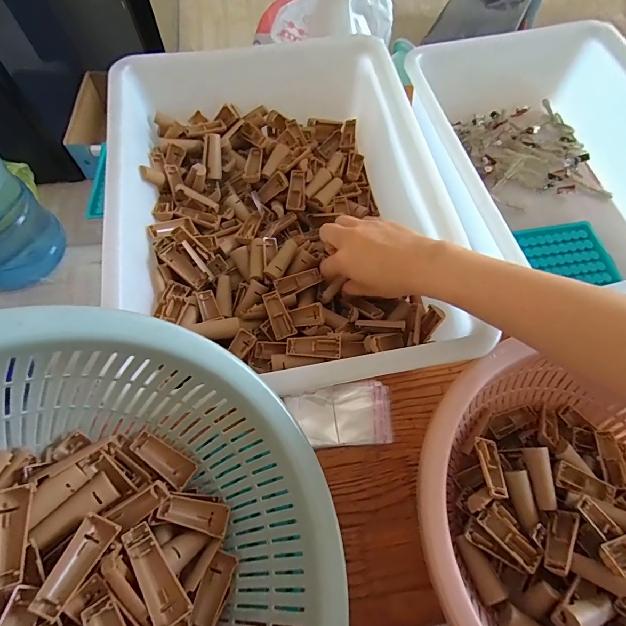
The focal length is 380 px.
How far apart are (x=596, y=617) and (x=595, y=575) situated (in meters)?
0.028

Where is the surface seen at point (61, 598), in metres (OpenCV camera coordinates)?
(-0.137, 0.155, 0.208)

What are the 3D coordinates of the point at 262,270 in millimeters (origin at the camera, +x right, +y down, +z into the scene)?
(-54, -45, 407)

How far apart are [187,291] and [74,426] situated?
17.3 centimetres

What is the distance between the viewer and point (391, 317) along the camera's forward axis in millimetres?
389

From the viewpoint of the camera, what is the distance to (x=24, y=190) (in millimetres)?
907

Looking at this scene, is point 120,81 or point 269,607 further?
point 120,81

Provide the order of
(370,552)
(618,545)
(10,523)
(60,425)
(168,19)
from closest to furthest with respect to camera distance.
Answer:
(10,523)
(60,425)
(618,545)
(370,552)
(168,19)

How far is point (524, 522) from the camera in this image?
0.324 metres

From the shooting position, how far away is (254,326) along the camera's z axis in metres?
0.386

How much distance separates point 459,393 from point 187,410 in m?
0.212

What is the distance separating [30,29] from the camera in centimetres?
111.2

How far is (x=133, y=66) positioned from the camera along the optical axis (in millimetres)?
435

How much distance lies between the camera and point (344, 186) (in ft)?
1.586

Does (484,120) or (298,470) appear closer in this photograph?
(298,470)

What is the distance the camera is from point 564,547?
11.84 inches

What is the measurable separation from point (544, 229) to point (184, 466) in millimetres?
490

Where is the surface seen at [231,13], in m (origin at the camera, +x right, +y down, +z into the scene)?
(-0.310, -1.134, 1.445)

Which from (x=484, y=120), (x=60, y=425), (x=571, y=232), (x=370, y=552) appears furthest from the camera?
(x=484, y=120)

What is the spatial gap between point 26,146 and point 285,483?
46.59 inches

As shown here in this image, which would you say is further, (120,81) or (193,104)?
(193,104)

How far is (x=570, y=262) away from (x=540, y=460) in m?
0.255

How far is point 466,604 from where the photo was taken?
0.820ft
